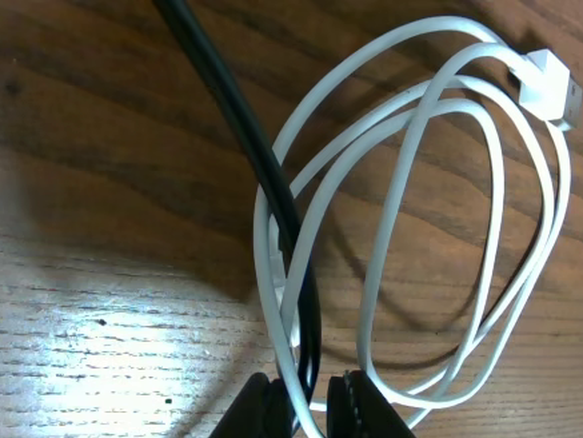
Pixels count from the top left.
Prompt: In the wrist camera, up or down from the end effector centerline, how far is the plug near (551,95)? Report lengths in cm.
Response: up 5.7 centimeters

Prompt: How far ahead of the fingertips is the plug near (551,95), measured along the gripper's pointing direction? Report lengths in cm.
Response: 4.7 centimeters

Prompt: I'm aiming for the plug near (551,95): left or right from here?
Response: right

